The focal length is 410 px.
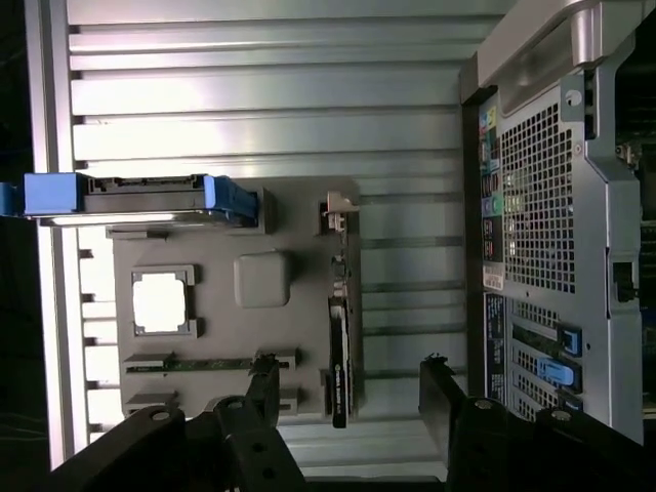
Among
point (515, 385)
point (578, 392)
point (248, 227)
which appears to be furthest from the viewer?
point (515, 385)

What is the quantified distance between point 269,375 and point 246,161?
0.856 ft

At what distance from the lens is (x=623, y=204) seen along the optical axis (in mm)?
195

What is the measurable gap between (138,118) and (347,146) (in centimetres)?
19.0

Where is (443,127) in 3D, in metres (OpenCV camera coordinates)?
(0.104, -0.110, 0.359)

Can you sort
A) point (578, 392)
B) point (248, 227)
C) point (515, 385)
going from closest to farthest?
point (578, 392), point (248, 227), point (515, 385)

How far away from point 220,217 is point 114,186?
0.056 metres

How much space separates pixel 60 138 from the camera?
35.8cm

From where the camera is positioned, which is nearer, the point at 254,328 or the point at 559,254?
the point at 559,254

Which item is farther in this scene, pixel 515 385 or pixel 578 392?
pixel 515 385

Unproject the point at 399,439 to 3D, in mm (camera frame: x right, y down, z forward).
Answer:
(67, 173, 369)

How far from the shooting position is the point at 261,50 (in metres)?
0.357

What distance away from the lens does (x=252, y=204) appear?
302 millimetres

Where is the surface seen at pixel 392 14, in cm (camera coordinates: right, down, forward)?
(5.8, -20.9, 35.4)

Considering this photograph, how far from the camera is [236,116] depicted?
14.15 inches

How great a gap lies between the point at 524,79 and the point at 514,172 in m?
0.069

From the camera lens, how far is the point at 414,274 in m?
0.364

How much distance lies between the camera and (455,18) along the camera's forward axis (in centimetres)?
35.4

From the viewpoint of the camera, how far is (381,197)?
0.362 m

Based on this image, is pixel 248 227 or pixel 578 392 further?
pixel 248 227

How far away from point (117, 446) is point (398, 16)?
383 mm

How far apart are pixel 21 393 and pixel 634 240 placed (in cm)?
154.5

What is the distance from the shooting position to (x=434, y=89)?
0.357 meters
